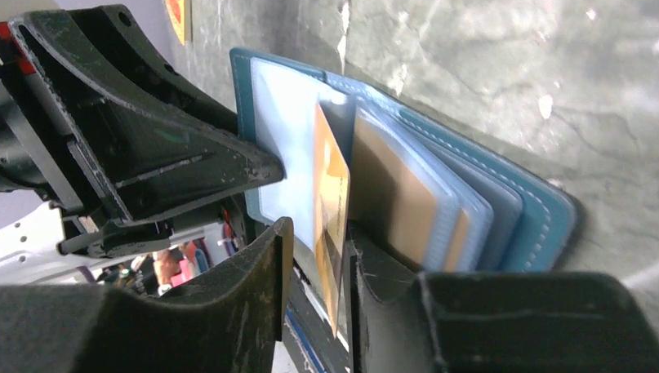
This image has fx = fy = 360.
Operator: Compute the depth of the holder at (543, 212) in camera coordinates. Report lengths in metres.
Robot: 0.080 metres
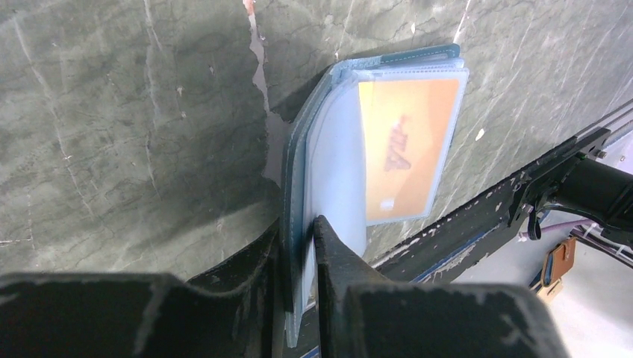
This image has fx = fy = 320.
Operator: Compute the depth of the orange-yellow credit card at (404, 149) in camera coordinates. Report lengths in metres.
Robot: 0.176 metres
